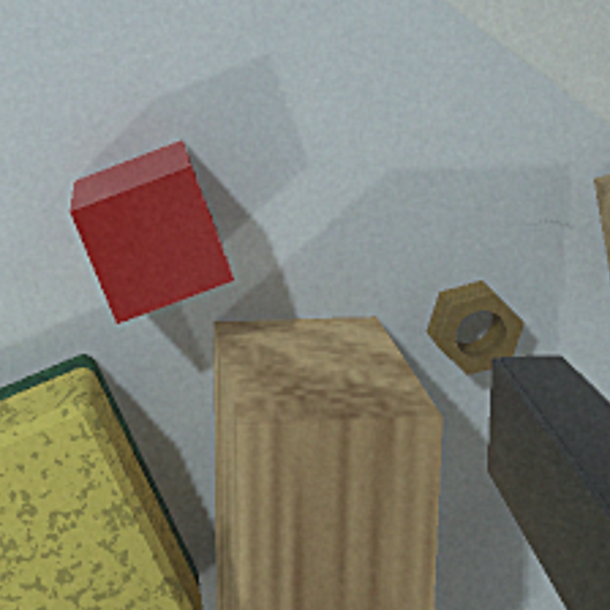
Q: How far back from the lens is the nut at (491, 341)? Answer in a sentence.
A: It's about 232 millimetres away.
Q: Guess how far the block at (148, 232) is from the lens. Tell me briefly.
A: Roughly 191 millimetres from the viewpoint.
Q: Which has more distance from the camera: pixel (458, 390) or pixel (145, 47)? Answer in a sentence.
A: Pixel (458, 390) is more distant.
